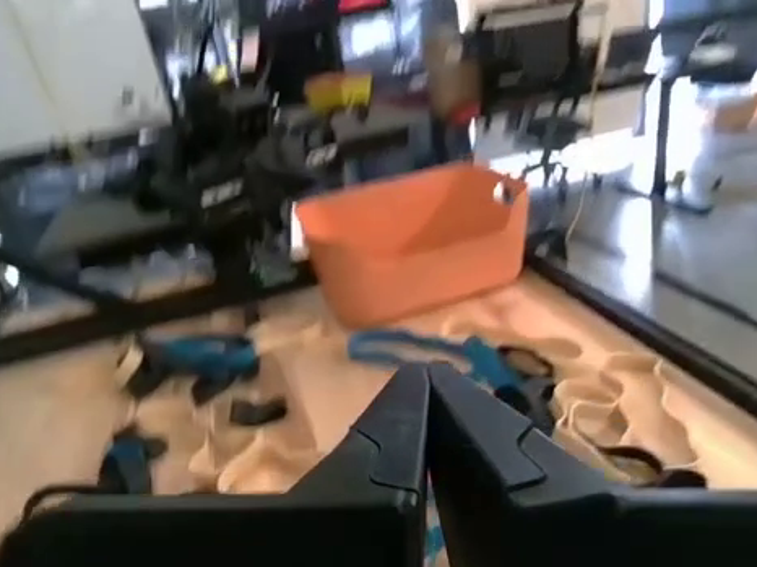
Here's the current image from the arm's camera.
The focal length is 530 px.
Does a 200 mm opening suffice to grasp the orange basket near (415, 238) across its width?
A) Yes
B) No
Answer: B
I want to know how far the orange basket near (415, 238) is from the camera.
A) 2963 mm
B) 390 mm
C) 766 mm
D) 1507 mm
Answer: C
